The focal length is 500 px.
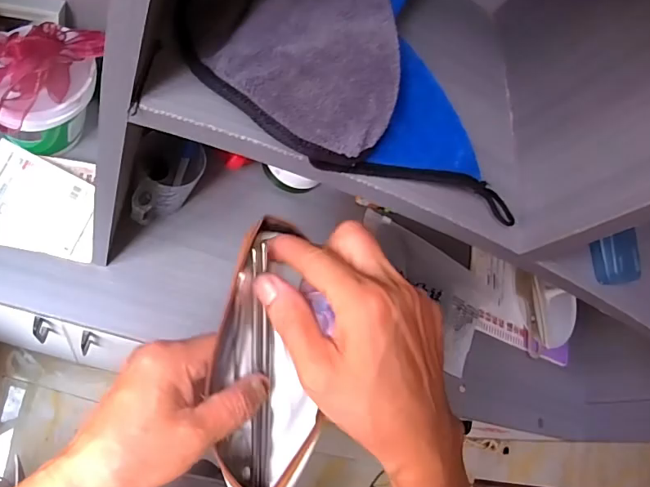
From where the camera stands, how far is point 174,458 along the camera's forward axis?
0.752 ft

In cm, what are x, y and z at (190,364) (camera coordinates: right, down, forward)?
(-7.0, 6.3, 25.0)

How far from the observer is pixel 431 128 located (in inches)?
12.48

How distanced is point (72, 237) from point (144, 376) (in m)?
0.331

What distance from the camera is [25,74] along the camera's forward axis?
1.208ft

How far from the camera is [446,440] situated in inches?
9.79

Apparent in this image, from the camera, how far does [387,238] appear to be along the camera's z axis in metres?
0.692

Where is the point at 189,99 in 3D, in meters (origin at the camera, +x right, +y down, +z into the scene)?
(-0.071, -0.080, 0.261)

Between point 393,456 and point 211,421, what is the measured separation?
0.320 ft

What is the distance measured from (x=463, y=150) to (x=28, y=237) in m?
0.449

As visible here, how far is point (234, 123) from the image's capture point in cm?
26.6

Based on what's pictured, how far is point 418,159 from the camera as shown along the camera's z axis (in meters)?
0.307

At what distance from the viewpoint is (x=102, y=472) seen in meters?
0.213

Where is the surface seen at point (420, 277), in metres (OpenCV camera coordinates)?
(0.127, 0.041, 0.656)

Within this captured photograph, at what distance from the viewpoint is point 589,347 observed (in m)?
0.790
